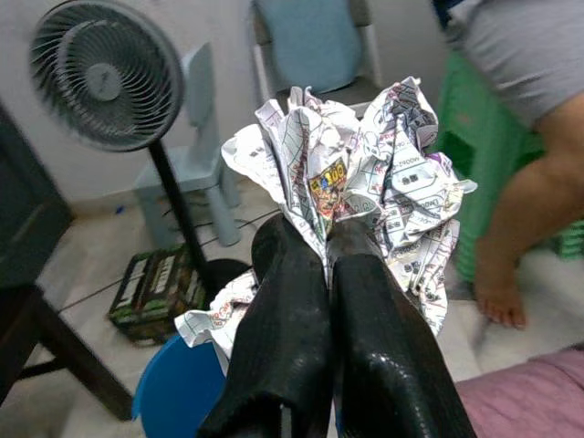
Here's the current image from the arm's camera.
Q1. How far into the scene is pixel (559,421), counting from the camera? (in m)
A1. About 0.30 m from the camera.

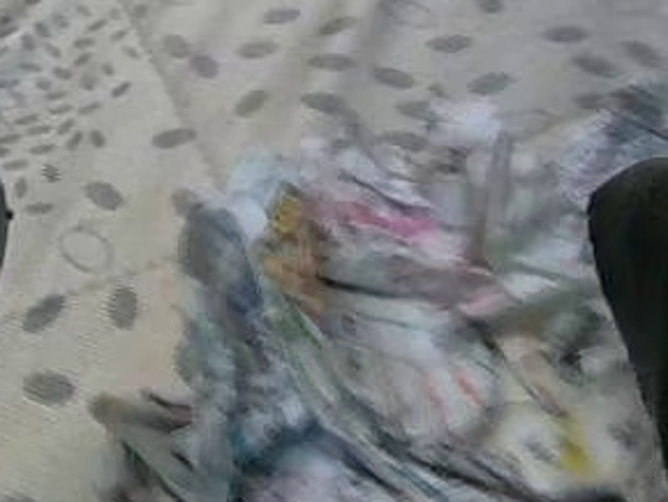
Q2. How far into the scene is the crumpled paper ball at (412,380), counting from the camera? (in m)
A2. About 0.13 m from the camera.

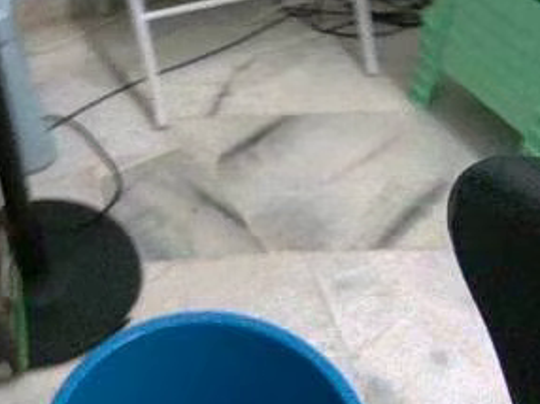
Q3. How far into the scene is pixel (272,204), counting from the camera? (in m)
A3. About 1.13 m from the camera.

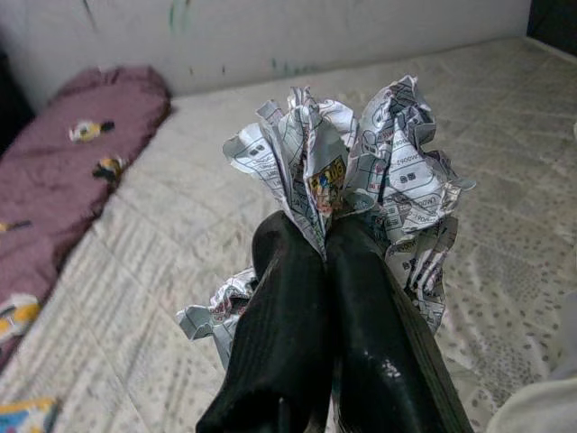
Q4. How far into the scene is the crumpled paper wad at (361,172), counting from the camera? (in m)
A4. About 0.10 m from the camera.

